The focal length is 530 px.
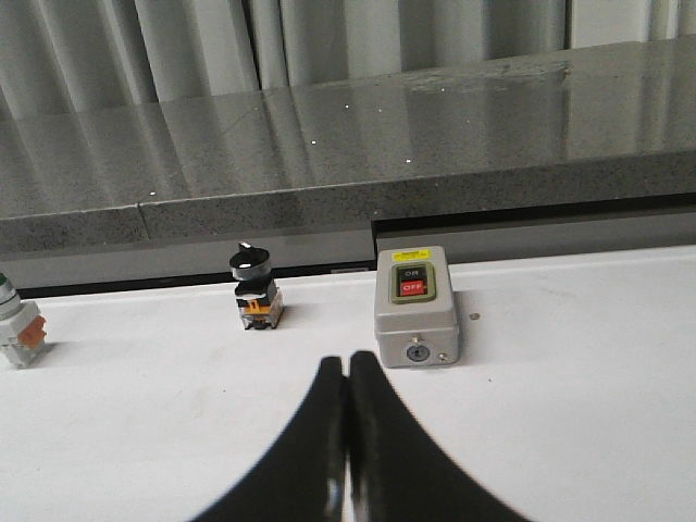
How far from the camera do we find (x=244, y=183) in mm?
535

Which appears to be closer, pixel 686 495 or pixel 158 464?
pixel 686 495

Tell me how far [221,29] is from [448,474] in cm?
106.7

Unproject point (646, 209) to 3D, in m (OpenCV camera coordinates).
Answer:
(0.274, -0.035, 0.490)

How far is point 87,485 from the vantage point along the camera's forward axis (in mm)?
338

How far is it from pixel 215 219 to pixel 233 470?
25.1 centimetres

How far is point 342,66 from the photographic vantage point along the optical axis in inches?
42.25

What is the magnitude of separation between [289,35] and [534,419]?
0.87 m

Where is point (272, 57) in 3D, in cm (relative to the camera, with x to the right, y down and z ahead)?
(-13.7, -36.5, 102.7)

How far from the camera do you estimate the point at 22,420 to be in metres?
0.40

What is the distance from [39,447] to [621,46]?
3.355 ft

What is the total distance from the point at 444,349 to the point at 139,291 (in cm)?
33.9

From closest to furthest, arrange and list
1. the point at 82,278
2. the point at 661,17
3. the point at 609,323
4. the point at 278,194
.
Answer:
the point at 609,323 < the point at 278,194 < the point at 82,278 < the point at 661,17

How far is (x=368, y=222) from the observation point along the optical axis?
513mm

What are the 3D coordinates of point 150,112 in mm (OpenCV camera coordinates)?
(-358, -251, 997)

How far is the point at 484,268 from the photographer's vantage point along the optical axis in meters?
0.51

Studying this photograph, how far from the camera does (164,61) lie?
106.0 cm

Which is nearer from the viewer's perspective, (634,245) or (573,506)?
(573,506)

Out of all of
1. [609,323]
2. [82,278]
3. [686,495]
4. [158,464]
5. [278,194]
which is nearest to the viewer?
[686,495]

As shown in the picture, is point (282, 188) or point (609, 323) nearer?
point (609, 323)

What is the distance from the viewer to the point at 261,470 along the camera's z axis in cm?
7.1

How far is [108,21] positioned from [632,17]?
0.96 meters

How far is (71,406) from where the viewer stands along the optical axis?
412 mm
